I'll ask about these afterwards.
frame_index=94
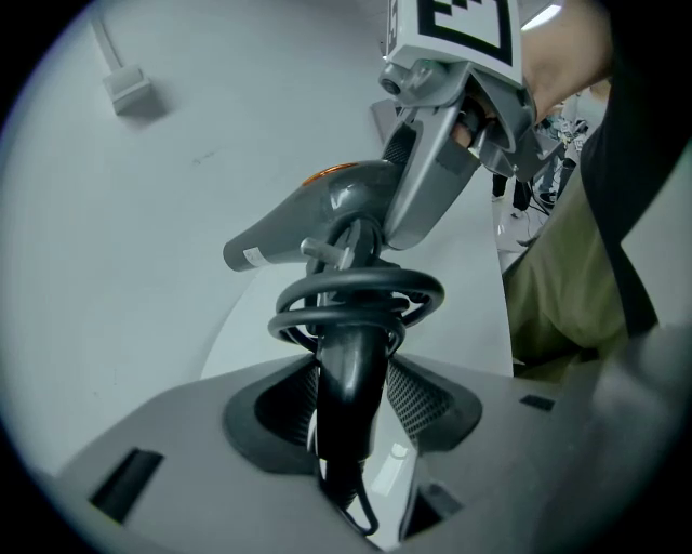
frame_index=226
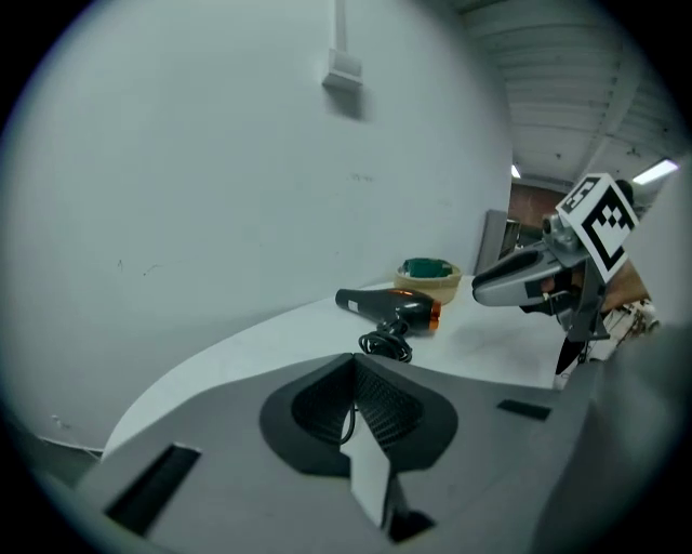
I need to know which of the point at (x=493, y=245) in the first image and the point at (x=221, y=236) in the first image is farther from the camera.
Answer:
The point at (x=221, y=236) in the first image.
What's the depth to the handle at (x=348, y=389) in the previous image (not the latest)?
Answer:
8.7 centimeters.
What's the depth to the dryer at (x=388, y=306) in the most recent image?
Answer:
31.5 centimeters.
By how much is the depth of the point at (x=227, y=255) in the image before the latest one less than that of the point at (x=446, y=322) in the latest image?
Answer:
18.1 centimeters.
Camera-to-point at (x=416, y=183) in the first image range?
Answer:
8.0 centimeters.
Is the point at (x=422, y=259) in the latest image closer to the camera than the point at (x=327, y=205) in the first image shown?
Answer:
No.
